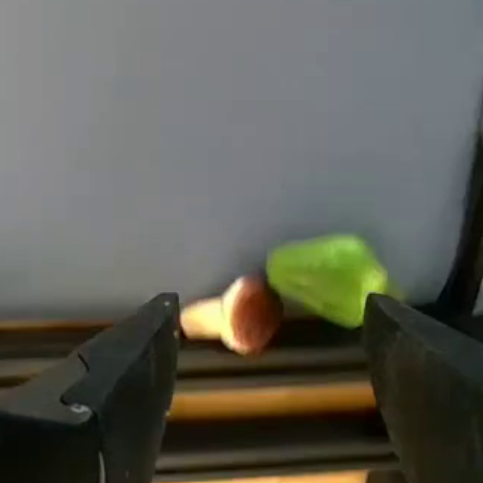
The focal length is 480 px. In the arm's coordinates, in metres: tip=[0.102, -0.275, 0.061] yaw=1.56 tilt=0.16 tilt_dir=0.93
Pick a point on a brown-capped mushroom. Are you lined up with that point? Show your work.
Brown-capped mushroom: at (236, 315)
Where the gripper would land: (218, 205)
Error right in the picture ≈ 0.003 m
Error up in the picture ≈ -0.034 m
Picture right, in the arm's axes = (cos(yaw), sin(yaw)) = (cos(1.56), sin(1.56)) = (0.011, 1.000)
Picture up, in the arm's axes = (-sin(yaw), cos(yaw)) = (-1.000, 0.011)
Move = error right * picture right + error up * picture up = 0.003 * (0.011, 1.000) + (-0.034) * (-1.000, 0.011) = (0.034, 0.003) m
Target = tip + move = (0.102, -0.275) + (0.034, 0.003) = (0.136, -0.272) m
Length of the move = sqrt(0.034^2 + 0.003^2) = 0.034 m
Lined up (within 0.02 m)? 0.034 >= 0.02, so no
